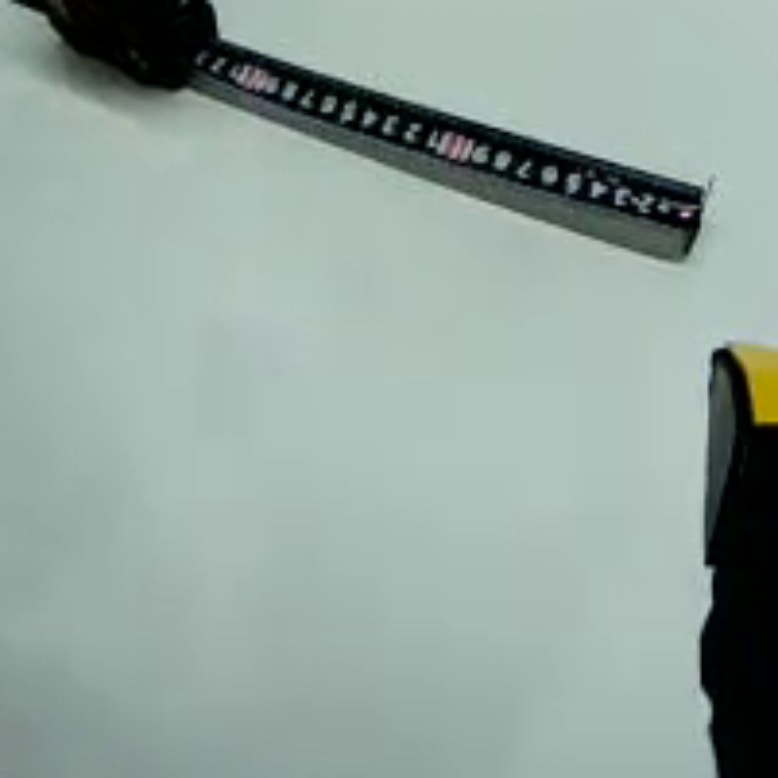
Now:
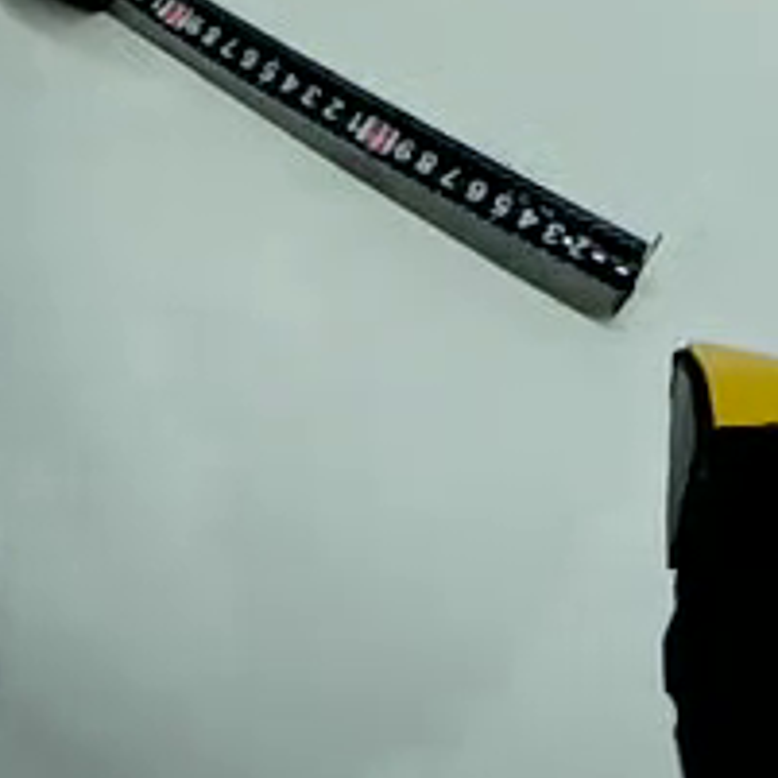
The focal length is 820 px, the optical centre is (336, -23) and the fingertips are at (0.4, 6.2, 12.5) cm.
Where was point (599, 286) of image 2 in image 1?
[669, 232]
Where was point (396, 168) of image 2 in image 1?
[476, 170]
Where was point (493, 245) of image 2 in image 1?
[569, 217]
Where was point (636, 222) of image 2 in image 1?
[689, 175]
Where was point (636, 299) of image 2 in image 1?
[702, 239]
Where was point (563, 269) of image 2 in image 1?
[634, 224]
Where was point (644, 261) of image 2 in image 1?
[704, 203]
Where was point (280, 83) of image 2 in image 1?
[360, 119]
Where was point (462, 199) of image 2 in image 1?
[538, 184]
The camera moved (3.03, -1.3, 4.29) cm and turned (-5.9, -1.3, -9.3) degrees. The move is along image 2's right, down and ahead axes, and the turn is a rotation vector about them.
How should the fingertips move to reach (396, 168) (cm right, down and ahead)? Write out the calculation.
Match in image 1: (476, 170)
Lens distortion: small
Without the rotation = (476, 170) rotated by (5.9, 1.3, 9.3) degrees = (466, 105)
Parallax in x = 466 - 396 = 70 px
Pixels from centre = 466 - 336 = 130 px
Depth = (focal length * move right - pixels from centre * move ahead) / parallax = (820 * 3.03 - 130 * 4.29) / 70 = (2484.6 - 557.7) / 70 = 1926.9 / 70 = 27.5 cm
Right of the camera: about 2.1 cm
Down from the camera: about 6.5 cm
From the fingertips = (right, down, depth) - fingertips = (2.1, 6.5, 27.5) - (0.4, 6.2, 12.5) = (1.7, 0.3, 15.0) cm
If I closed now, would that point be between the fingertips? no
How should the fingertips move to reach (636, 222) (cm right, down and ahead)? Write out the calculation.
Match in image 1: (689, 175)
Lens distortion: too large to triangulate
Depth: about 26.3 cm
Right of the camera: about 10.4 cm
Down from the camera: about 8.5 cm
From the fingertips = (right, down, depth) - fingertips = (10.4, 8.5, 26.3) - (0.4, 6.2, 12.5) = (10.0, 2.3, 13.8) cm
If I closed now, would that point be between the fingertips? no
